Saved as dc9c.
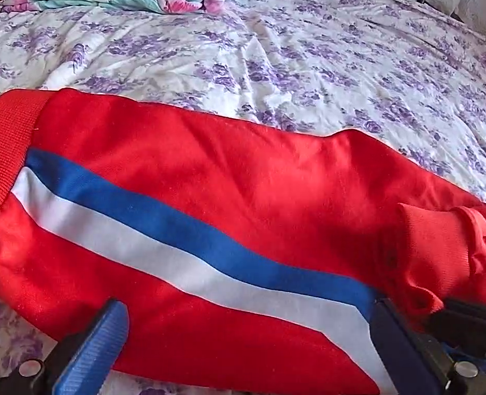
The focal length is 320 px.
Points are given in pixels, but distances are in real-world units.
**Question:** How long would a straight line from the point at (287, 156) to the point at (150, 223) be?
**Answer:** Approx. 10.5 centimeters

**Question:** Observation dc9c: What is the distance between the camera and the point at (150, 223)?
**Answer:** Approx. 13.9 centimeters

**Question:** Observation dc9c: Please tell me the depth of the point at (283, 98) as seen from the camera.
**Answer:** Approx. 29.9 centimeters

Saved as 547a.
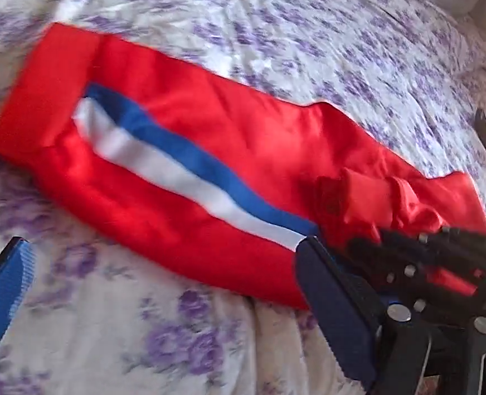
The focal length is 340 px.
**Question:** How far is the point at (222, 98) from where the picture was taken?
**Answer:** Approx. 22.5 centimeters

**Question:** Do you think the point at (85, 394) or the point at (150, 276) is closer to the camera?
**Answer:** The point at (85, 394)

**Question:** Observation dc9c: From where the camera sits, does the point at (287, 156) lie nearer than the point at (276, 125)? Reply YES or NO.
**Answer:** YES

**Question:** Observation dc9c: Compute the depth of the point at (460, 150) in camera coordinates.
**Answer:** Approx. 32.3 centimeters

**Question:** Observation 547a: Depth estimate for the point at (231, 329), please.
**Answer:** Approx. 16.6 centimeters

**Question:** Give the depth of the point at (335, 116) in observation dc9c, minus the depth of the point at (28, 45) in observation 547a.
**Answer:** 10.4 centimeters

